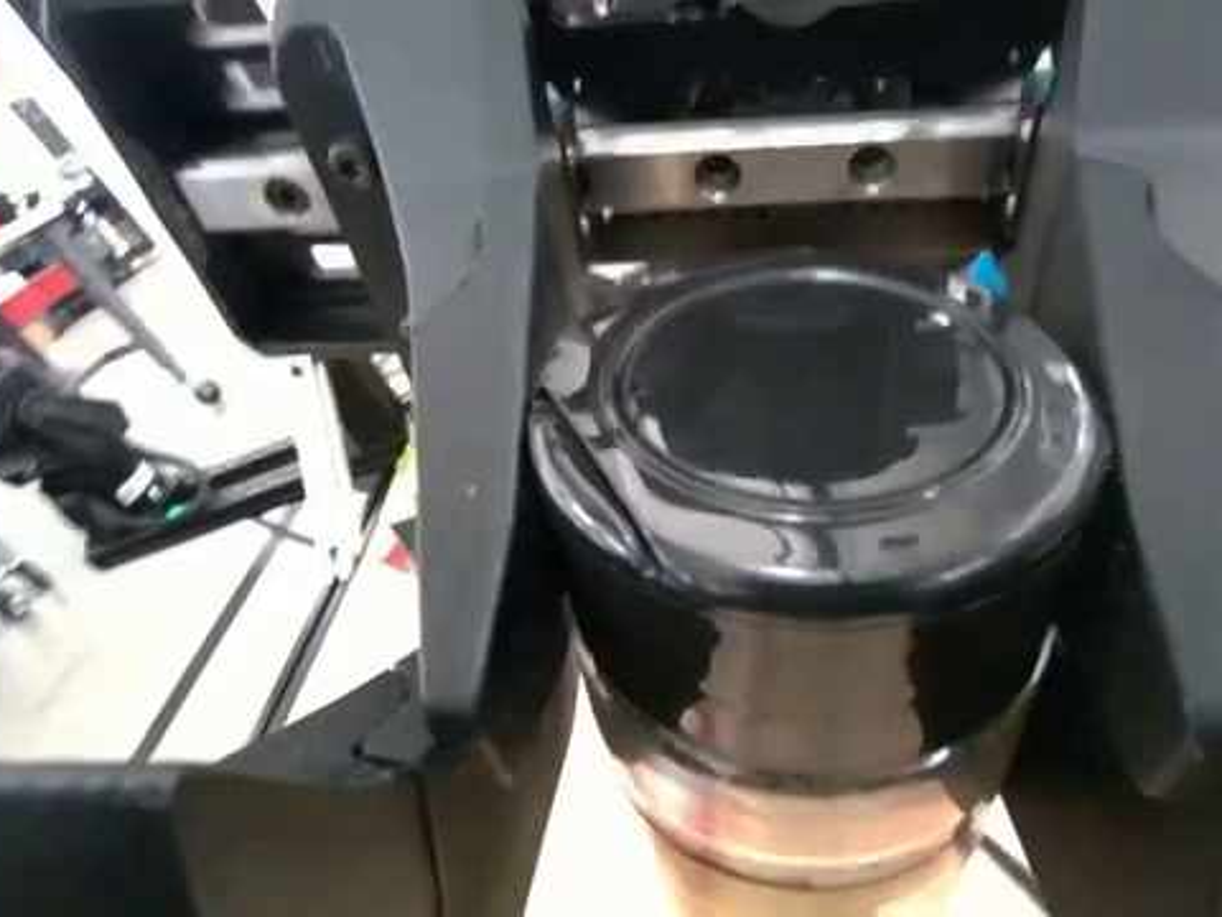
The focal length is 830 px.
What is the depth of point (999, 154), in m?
0.093
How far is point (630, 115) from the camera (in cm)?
10.4
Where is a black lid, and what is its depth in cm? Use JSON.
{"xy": [805, 434], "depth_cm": 6.3}
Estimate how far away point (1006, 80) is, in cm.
10.0
